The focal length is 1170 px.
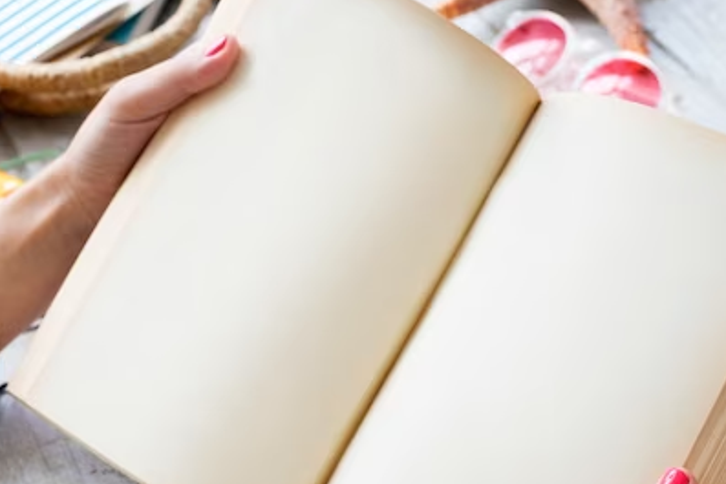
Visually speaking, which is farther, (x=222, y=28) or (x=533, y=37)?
(x=533, y=37)

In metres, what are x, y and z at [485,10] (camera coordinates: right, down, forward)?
(0.10, -0.18, 0.94)

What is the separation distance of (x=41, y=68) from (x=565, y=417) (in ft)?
1.57

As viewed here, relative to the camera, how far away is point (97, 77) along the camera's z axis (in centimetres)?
84

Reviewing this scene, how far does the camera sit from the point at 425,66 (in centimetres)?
63

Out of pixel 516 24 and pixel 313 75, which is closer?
pixel 313 75

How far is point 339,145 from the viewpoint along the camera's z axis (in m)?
0.62

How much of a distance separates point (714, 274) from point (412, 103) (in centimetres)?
18

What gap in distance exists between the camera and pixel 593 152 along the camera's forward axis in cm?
59

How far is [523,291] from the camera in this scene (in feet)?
1.89

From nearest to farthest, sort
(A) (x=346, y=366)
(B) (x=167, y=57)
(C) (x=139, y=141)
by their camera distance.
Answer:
(A) (x=346, y=366) < (C) (x=139, y=141) < (B) (x=167, y=57)

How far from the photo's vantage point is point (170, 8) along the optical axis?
37.5 inches

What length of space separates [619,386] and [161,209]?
10.1 inches

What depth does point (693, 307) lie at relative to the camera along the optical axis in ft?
1.81

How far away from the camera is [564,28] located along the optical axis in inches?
33.9

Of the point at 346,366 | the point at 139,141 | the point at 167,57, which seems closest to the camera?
the point at 346,366

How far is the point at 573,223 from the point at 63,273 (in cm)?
33

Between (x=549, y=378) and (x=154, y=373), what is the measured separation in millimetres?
201

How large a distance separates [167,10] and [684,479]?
60cm

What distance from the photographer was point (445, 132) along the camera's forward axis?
62 cm

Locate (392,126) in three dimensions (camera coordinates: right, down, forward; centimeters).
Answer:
(2, -6, 62)

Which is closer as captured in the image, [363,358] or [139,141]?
[363,358]

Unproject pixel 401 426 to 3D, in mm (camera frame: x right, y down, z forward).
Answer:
(19, 91, 575)
